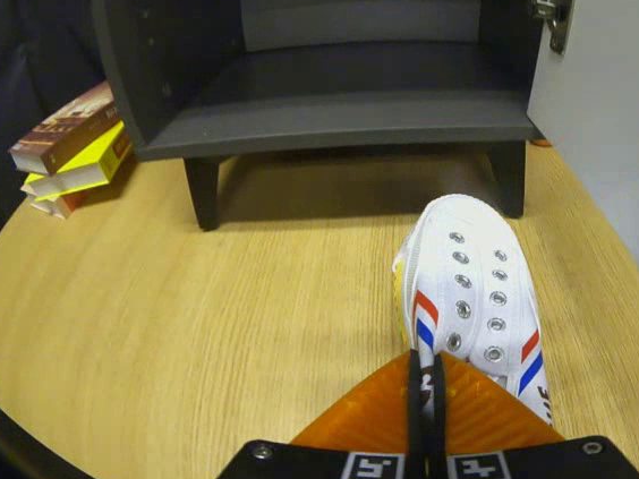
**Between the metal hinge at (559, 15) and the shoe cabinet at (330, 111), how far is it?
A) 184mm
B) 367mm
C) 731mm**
A) 184mm

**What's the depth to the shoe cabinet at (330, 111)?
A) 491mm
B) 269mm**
B) 269mm

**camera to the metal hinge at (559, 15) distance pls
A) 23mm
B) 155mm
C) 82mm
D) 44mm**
B) 155mm

